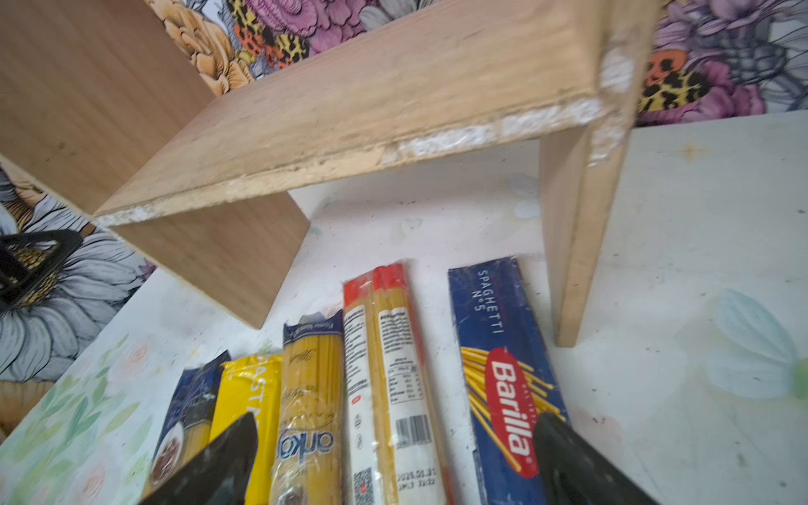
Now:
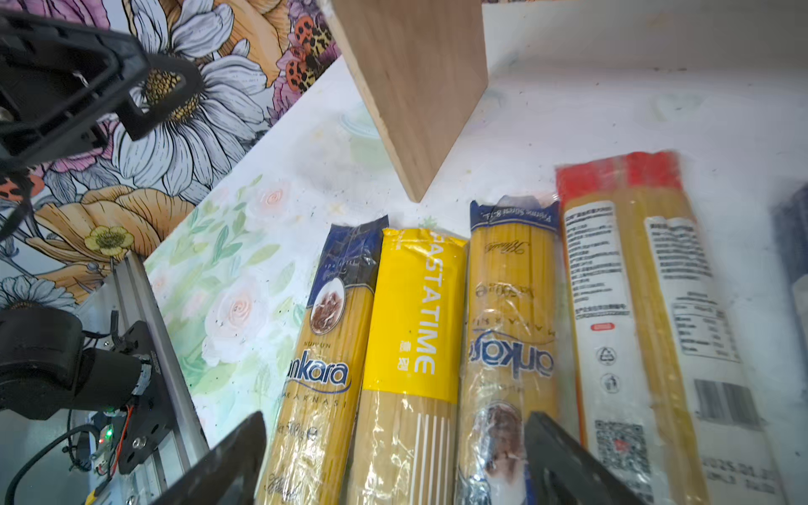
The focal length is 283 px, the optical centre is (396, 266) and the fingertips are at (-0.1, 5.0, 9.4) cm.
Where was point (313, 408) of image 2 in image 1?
out of view
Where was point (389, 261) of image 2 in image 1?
[224, 392]
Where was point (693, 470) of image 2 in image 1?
[393, 488]
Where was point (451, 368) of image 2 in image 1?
[266, 472]
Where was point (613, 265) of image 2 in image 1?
[362, 351]
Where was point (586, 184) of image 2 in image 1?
[353, 294]
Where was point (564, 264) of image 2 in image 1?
[343, 357]
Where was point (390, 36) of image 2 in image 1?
[188, 233]
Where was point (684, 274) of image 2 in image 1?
[395, 347]
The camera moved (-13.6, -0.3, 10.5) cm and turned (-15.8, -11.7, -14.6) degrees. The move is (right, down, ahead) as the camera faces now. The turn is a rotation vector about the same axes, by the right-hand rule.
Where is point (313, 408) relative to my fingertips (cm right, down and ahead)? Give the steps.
Same point in image 1: out of view, so can't triangulate
Estimated depth ≈ 23.4 cm
Right of the camera ≈ -6.9 cm
Down from the camera ≈ 10.9 cm
Offset = (right, down, depth) - fingertips = (-6.9, 10.9, 23.4) - (-0.1, 5.0, 9.4) = (-6.8, 5.9, 14.0) cm
If I closed now, would that point be between the fingertips? no
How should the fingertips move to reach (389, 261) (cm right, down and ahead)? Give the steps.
Same point in image 1: (224, 392)
Lens distortion: small
Without the rotation = (224, 392) rotated by (15.8, 11.7, 14.6) degrees = (290, 267)
Parallax in x = 290 - 389 = -99 px
Pixels from centre = 290 - 396 = -106 px
Depth = (focal length · move right - pixels from centre · move ahead) / parallax = (283 · (-13.6) - (-106) · 10.5) / (-99) = (-3848.8 - (-1113)) / (-99) = -2735.8 / (-99) = 27.6 cm
Right of the camera = (x - centre x) · depth / focal length = (389 - 396) · 27.6 / 283 = -0.7 cm
Down from the camera = (y - centre y) · depth / focal length = (261 - 266) · 27.6 / 283 = -0.5 cm
Offset = (right, down, depth) - fingertips = (-0.7, -0.5, 27.6) - (-0.1, 5.0, 9.4) = (-0.6, -5.5, 18.2) cm
If I closed now, would that point be between the fingertips? no
